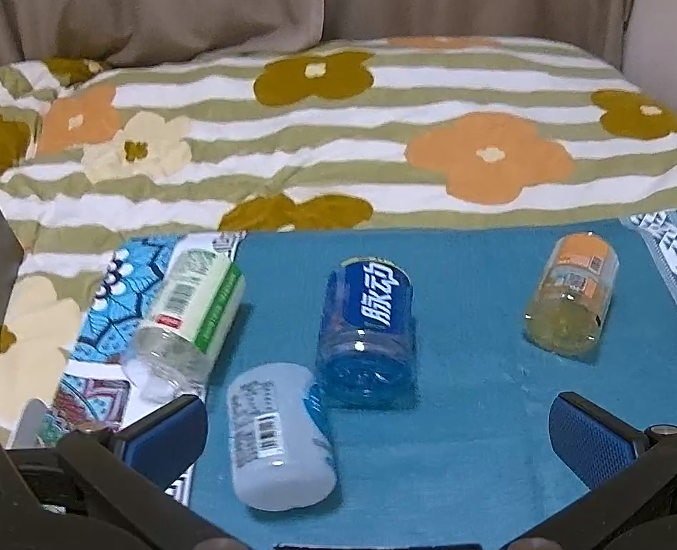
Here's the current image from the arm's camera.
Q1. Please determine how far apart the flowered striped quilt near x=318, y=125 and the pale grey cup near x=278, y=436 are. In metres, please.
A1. 0.779

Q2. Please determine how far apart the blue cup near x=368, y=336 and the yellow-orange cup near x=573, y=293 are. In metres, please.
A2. 0.143

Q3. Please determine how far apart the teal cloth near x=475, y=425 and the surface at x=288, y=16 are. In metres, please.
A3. 1.183

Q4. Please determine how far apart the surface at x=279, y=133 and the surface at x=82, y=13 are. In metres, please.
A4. 0.841

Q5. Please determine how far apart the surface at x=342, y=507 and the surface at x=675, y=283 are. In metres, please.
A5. 0.339

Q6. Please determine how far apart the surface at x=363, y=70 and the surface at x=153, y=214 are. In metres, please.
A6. 0.543

